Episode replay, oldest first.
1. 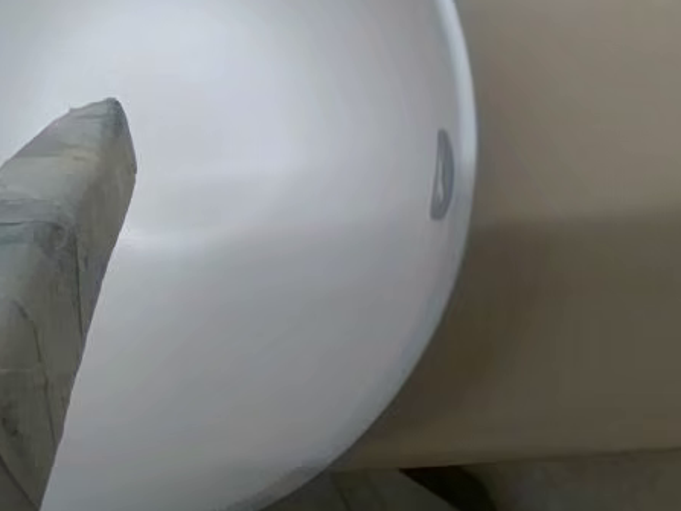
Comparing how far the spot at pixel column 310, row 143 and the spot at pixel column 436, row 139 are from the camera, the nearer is the spot at pixel column 436, row 139.
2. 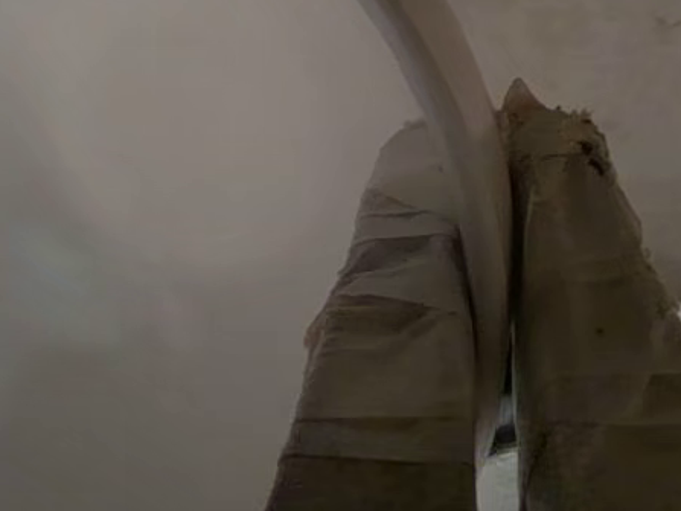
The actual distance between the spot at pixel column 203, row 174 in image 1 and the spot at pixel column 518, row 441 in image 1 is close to 3.2 inches.
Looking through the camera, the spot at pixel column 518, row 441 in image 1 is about 7.8 inches away.
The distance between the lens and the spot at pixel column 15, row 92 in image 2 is 6.2 inches.
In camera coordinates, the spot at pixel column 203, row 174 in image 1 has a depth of 7.0 inches.
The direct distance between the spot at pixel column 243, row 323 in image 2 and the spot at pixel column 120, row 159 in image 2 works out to 1.3 inches.
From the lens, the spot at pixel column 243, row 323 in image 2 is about 6.6 inches away.
